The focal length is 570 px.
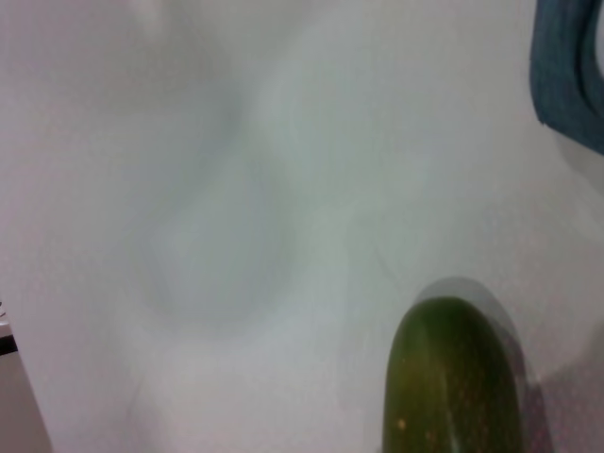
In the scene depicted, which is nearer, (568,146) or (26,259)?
(568,146)

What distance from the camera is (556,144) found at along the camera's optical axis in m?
0.196

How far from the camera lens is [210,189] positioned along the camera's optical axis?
0.784ft

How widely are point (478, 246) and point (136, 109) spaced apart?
0.151 metres

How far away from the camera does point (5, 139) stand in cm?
26.7

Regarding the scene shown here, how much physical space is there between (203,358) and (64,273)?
0.078 meters

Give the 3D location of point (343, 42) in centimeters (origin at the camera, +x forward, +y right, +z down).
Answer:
(21.3, 1.3, -6.9)

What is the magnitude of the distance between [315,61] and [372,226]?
6.6 centimetres

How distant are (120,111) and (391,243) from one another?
0.129 meters

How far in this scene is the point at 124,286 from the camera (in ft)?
0.848

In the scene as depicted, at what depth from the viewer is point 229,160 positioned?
23.6 cm

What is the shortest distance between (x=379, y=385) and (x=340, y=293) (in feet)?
0.131

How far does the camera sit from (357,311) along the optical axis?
0.226 metres

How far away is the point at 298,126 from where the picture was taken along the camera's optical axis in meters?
0.223

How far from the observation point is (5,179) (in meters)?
0.270

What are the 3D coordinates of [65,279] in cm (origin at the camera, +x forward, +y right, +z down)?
(26.8, -11.3, 2.4)

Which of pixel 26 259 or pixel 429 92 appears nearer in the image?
pixel 429 92

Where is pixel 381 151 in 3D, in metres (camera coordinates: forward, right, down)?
(0.214, 0.027, -0.029)

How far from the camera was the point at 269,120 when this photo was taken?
229mm

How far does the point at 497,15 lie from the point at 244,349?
162mm
